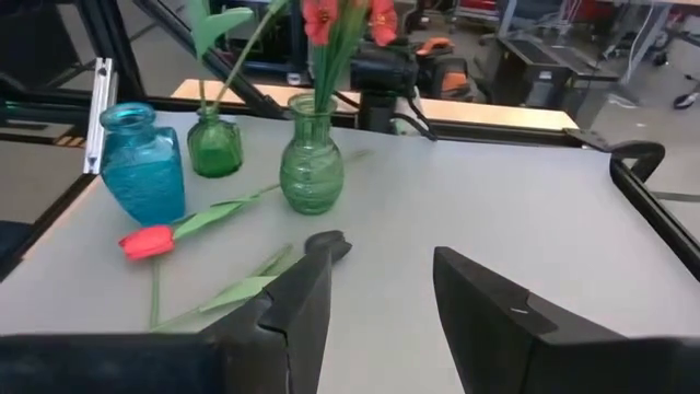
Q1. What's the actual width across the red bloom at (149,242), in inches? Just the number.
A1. 1.1

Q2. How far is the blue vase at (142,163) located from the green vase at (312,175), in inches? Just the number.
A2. 6.4

